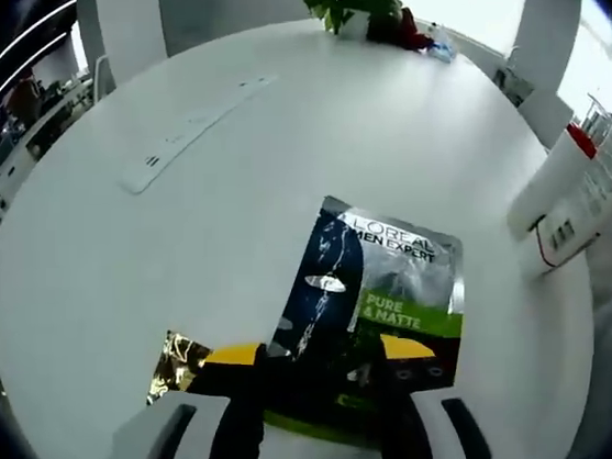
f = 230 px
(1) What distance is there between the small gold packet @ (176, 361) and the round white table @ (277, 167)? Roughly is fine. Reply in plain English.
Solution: Around 173 millimeters.
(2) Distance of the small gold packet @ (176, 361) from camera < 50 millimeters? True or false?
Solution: false
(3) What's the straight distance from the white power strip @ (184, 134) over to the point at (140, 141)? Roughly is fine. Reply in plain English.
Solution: Roughly 78 millimeters in a straight line.
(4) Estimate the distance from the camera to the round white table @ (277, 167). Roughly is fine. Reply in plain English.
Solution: That's 202 millimeters.
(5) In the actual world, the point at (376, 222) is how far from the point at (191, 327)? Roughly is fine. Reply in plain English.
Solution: My estimate is 149 millimeters.
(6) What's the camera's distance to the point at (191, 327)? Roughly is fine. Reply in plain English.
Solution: Roughly 125 millimeters from the viewpoint.
